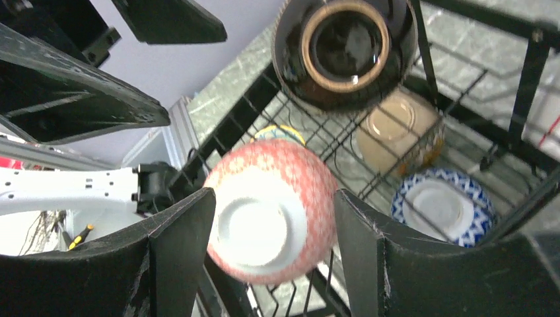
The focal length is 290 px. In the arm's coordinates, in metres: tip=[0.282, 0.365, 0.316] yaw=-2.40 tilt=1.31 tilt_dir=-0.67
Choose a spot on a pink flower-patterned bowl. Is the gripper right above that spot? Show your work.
Pink flower-patterned bowl: pixel (273, 183)
Where the gripper would land: (315, 211)
Error right in the picture ≈ -0.021 m
Error up in the picture ≈ 0.016 m
Picture right, in the arm's axes = (cos(yaw), sin(yaw)) = (cos(-2.40), sin(-2.40)) = (-0.737, -0.675)
Picture up, in the arm's axes = (-sin(yaw), cos(yaw)) = (0.675, -0.737)
Move = error right × picture right + error up × picture up = -0.021 × (-0.737, -0.675) + 0.016 × (0.675, -0.737) = (0.026, 0.002) m
Goal = tip + move = (0.282, 0.365) + (0.026, 0.002) = (0.308, 0.367) m
Distance to move = √(0.026² + 0.002²) = 0.026 m
Lined up (within 0.02 m)? 0.026 ≥ 0.02, so no
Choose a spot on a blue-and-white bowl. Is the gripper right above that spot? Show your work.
Blue-and-white bowl: pixel (444, 194)
Where the gripper would land: (315, 211)
Error right in the picture ≈ 0.073 m
Error up in the picture ≈ 0.041 m
Picture right, in the arm's axes = (cos(yaw), sin(yaw)) = (cos(-2.40), sin(-2.40)) = (-0.737, -0.675)
Picture up, in the arm's axes = (-sin(yaw), cos(yaw)) = (0.675, -0.737)
Move = error right × picture right + error up × picture up = 0.073 × (-0.737, -0.675) + 0.041 × (0.675, -0.737) = (-0.026, -0.079) m
Goal = tip + move = (0.282, 0.365) + (-0.026, -0.079) = (0.256, 0.286) m
Distance to move = √((-0.026)² + (-0.079)²) = 0.083 m
Lined up (within 0.02 m)? 0.083 ≥ 0.02, so no
